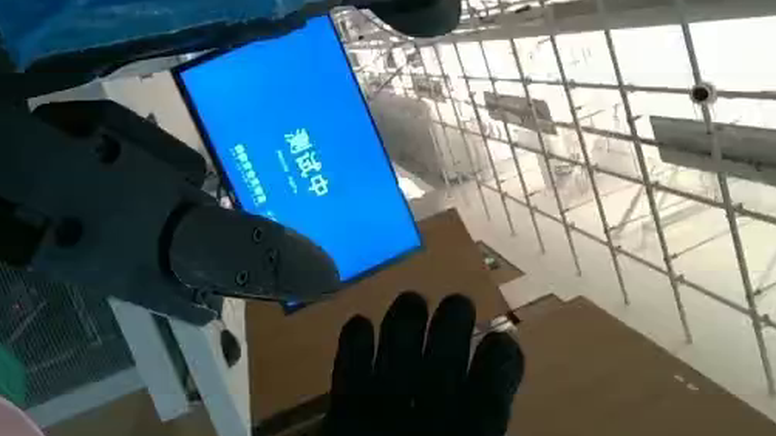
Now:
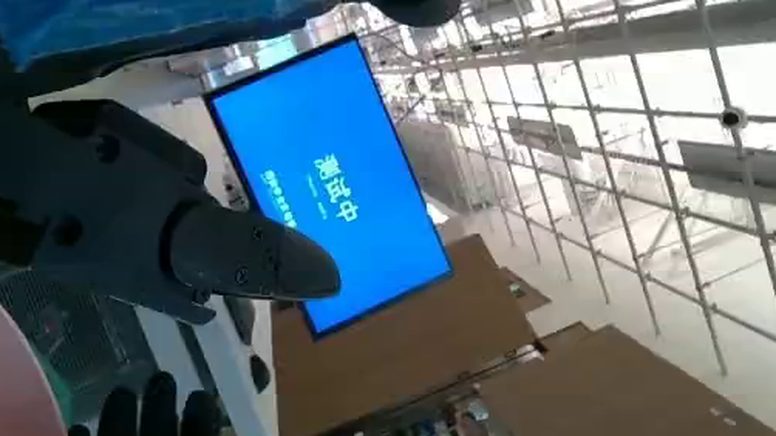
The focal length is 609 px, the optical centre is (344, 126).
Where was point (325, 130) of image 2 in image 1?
[298, 105]
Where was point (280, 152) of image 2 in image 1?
[251, 126]
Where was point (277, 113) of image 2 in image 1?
[247, 87]
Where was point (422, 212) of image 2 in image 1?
[395, 188]
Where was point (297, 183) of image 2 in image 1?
[267, 157]
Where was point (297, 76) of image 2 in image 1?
[270, 51]
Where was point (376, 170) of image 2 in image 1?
[347, 145]
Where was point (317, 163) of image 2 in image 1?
[288, 137]
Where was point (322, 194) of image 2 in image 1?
[293, 168]
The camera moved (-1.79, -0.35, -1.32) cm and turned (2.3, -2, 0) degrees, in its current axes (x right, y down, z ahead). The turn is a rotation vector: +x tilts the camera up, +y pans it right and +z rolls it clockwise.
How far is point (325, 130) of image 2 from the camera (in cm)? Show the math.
Same point in image 1: (298, 105)
Lens distortion: small
With the camera's turn undone = (298, 105) rotated by (-2.3, 2, 0) degrees = (319, 129)
Shift in x = 319 - 325 = -6 px, too small to triangulate
Depth by eye ~ 137.6 cm
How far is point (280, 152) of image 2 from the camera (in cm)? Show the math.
Same point in image 1: (251, 126)
Lens distortion: small
With the camera's turn undone = (251, 126) rotated by (-2.3, 2, 0) degrees = (273, 150)
Shift in x = 273 - 280 = -7 px, too small to triangulate
Depth by eye ~ 136.6 cm
